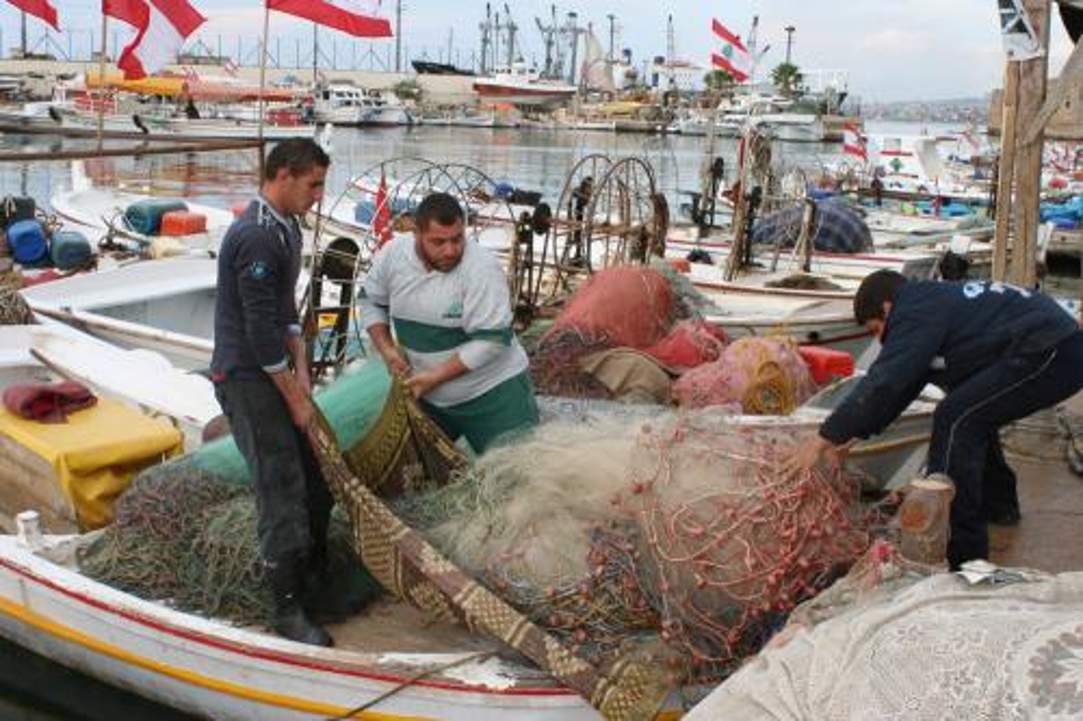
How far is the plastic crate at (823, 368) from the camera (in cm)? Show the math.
Edge pixels: (801, 359), (854, 359)
True size: about 32.6 cm
Apparent size = 854 - 801 = 53 px
Focal length: about 1120 px
Distance from the camera = focal length * true size / apparent size = 1120 * 32.6 / 53 = 688.9 cm
